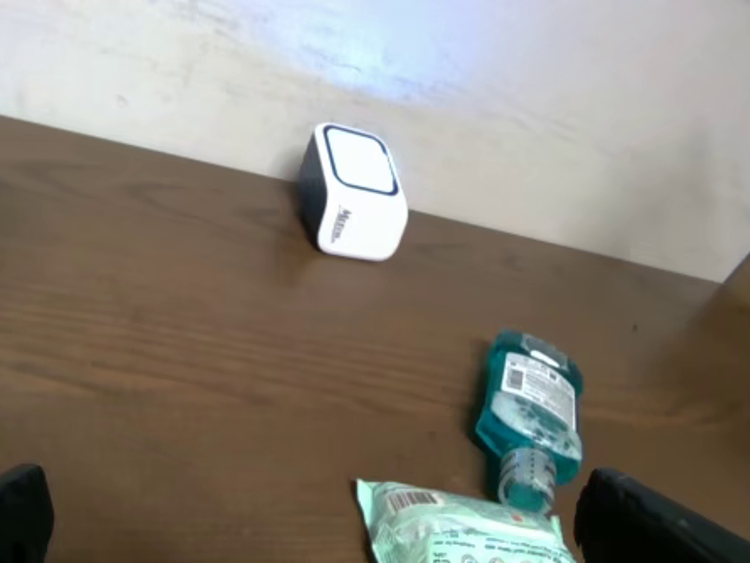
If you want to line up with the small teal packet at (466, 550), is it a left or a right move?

right

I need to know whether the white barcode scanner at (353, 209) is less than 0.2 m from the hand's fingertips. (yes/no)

no

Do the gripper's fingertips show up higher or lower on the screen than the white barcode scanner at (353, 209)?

lower

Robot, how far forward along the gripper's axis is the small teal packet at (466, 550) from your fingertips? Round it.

4 in

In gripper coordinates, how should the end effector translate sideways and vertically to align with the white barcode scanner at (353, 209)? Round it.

1 in to the right and 3 in down

